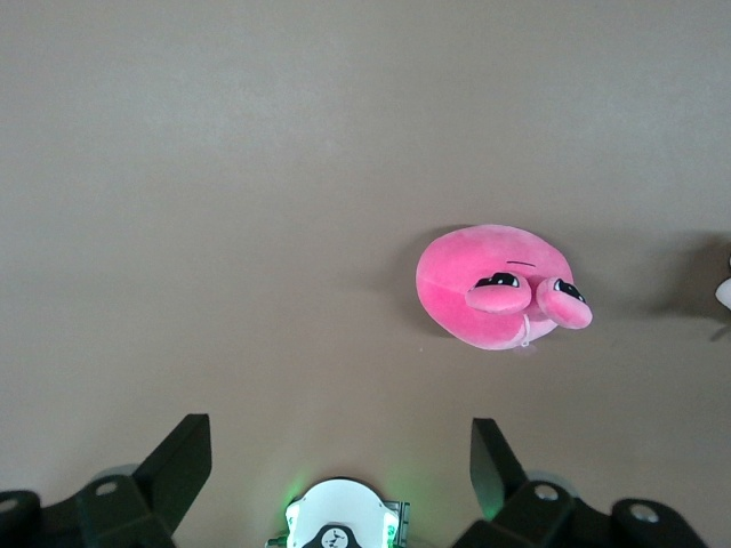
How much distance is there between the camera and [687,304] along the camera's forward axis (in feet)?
2.019

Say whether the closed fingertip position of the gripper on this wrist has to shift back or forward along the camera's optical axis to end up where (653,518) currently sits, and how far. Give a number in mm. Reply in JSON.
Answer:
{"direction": "back", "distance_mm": 72}

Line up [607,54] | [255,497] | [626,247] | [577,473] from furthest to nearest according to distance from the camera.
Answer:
[255,497]
[577,473]
[626,247]
[607,54]

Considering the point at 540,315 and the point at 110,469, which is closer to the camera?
the point at 540,315

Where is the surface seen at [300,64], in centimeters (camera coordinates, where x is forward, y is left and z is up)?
(57.3, 8.8, 27.9)

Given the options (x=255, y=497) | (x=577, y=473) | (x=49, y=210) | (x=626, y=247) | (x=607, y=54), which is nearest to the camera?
(x=607, y=54)

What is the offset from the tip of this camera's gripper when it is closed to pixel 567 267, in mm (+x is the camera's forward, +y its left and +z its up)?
(378, -254, 76)

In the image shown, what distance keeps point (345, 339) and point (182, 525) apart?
473 millimetres

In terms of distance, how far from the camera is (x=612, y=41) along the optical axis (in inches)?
21.27

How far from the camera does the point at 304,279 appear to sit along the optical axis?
0.648m

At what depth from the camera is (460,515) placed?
73.1 cm

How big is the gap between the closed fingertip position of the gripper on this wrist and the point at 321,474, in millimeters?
629

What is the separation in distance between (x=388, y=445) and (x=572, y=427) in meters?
0.286

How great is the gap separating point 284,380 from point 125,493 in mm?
598

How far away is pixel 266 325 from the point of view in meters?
0.671

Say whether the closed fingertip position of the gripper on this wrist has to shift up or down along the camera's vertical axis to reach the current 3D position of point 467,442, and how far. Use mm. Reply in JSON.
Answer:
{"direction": "down", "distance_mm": 196}

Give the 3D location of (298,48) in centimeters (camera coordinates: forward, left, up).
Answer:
(56.8, 9.0, 29.8)

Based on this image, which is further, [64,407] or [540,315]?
[64,407]

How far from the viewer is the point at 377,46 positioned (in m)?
0.561

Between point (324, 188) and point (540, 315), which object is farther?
point (324, 188)

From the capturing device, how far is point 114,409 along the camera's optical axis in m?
0.730

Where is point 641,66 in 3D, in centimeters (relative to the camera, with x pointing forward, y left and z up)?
(54.5, -33.9, 26.4)

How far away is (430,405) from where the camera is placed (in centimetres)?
68.5

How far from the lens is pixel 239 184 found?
0.619m

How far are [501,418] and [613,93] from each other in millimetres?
480

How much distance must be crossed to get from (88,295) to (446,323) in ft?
1.792

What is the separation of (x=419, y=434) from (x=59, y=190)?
2.144 feet
